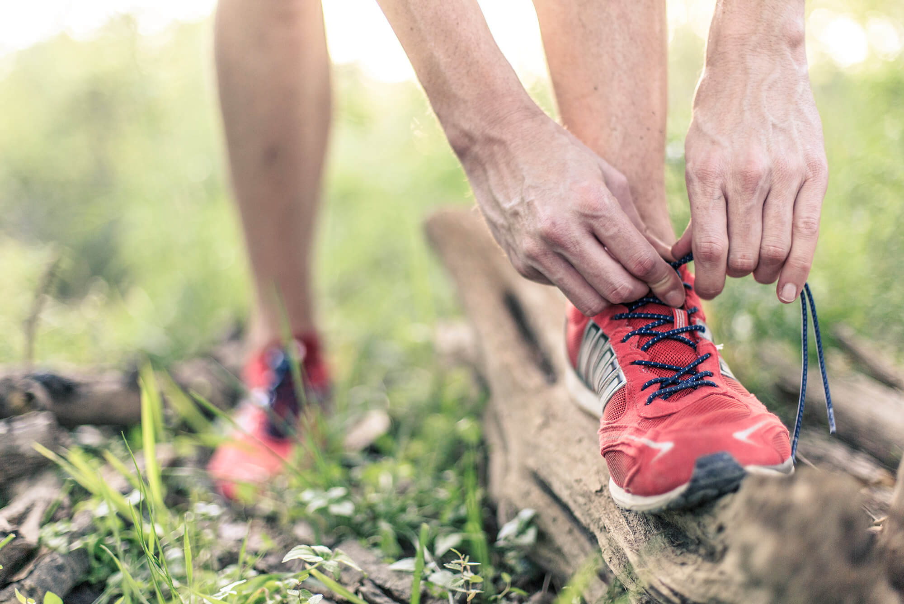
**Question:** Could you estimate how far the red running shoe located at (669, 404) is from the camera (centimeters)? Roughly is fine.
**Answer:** about 41 centimeters

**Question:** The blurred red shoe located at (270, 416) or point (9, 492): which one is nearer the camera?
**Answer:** point (9, 492)

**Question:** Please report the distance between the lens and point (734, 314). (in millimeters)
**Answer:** about 759 millimeters

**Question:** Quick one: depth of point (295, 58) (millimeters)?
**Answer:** about 687 millimeters

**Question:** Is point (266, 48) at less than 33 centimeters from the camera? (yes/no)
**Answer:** no

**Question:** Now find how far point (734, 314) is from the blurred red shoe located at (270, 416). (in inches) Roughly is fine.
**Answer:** about 20 inches

